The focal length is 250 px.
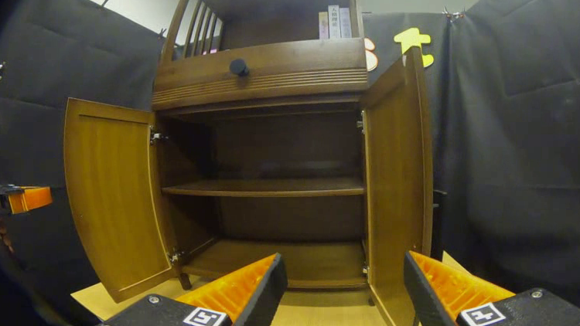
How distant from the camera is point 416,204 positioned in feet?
0.811

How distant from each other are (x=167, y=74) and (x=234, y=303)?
2.274 feet

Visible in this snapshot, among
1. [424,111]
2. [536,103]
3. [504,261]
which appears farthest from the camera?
[504,261]

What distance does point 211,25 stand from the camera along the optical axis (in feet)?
2.961

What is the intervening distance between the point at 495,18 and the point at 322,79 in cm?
93.1

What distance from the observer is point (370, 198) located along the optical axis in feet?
1.678

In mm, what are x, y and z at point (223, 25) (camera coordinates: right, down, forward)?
(-351, -711, 985)

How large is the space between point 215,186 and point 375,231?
17.39 inches

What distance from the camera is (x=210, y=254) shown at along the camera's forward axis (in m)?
0.811

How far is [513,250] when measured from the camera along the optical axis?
22.47 inches

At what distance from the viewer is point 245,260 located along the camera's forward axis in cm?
76.6

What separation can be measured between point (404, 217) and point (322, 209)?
68.3cm

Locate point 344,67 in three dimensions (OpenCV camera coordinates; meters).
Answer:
(0.117, -0.247, 0.518)

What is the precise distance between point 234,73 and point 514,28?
40.92 inches

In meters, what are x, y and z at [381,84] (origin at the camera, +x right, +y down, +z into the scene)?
(0.142, -0.142, 0.356)

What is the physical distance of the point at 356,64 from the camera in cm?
51.3

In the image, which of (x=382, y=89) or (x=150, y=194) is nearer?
(x=382, y=89)

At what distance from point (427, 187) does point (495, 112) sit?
865 mm

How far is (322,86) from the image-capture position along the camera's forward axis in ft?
1.726

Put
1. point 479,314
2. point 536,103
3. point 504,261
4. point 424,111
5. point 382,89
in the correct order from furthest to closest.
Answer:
point 504,261 > point 536,103 > point 382,89 > point 424,111 > point 479,314

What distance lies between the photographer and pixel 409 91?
9.64 inches

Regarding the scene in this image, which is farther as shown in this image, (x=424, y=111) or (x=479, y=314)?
(x=424, y=111)
